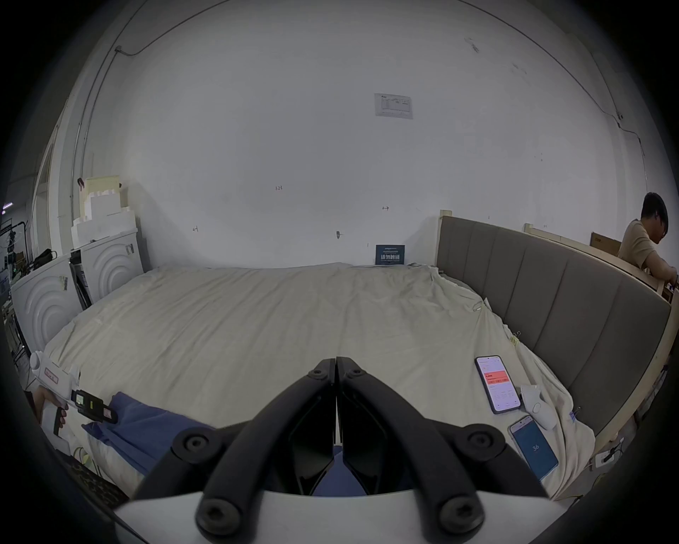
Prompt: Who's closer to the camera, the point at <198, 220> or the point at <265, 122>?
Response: point at <265, 122>

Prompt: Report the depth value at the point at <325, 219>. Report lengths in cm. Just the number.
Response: 111.4

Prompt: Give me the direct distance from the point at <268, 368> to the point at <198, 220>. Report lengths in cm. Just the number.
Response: 119.2

